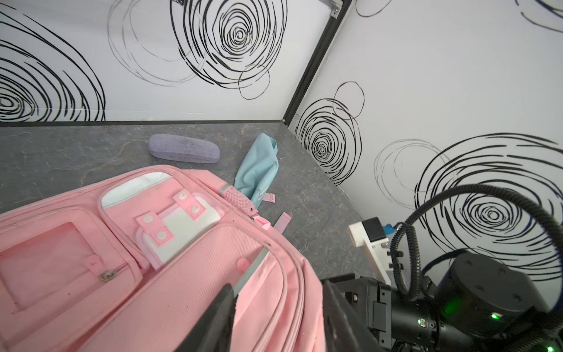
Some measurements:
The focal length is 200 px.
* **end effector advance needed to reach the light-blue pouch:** 39.4 cm
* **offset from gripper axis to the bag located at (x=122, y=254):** Left 20.7 cm, down 11.3 cm
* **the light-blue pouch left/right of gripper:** Left
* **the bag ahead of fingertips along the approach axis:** 13.2 cm
